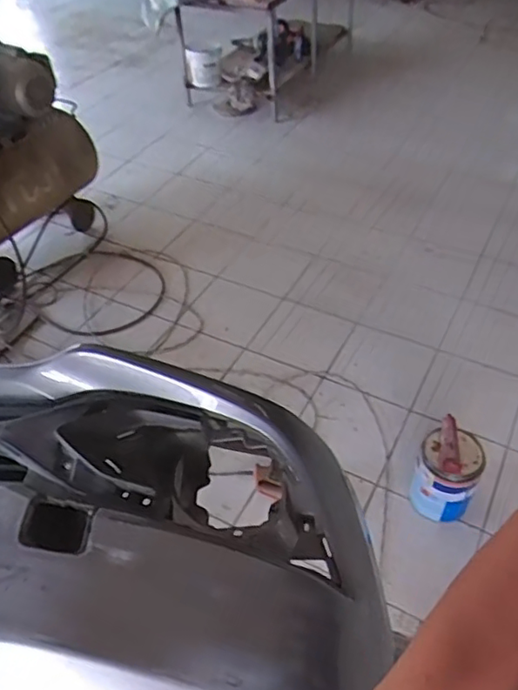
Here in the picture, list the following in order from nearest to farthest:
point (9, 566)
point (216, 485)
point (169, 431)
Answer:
point (9, 566)
point (169, 431)
point (216, 485)

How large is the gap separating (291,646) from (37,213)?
7.348 ft

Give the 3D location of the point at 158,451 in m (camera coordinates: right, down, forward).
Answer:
(-0.139, 0.148, 0.809)

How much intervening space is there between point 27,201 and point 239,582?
2182 mm

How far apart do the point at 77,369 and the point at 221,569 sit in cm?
33.7

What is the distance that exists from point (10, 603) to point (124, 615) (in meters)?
0.114

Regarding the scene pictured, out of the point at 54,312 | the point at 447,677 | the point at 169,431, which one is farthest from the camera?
the point at 54,312

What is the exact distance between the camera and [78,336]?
2308 mm

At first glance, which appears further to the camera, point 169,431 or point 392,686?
point 169,431

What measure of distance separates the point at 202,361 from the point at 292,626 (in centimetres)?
147.1

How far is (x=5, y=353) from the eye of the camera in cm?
218.7

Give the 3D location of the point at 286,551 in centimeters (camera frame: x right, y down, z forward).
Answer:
(3.9, 28.7, 80.3)

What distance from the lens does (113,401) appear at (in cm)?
80.6

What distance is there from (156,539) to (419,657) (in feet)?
1.253

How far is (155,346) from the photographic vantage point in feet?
7.084

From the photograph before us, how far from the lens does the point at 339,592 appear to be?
76.7 centimetres

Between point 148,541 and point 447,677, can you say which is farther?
point 148,541

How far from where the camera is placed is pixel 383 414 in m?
1.935

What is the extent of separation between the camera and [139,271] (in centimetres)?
259.1

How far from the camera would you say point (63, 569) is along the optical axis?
2.026 feet

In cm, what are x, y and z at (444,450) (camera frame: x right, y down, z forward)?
(49.8, 28.3, 154.8)

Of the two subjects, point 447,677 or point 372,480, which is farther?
point 372,480

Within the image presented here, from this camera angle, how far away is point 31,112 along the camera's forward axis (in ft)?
7.677
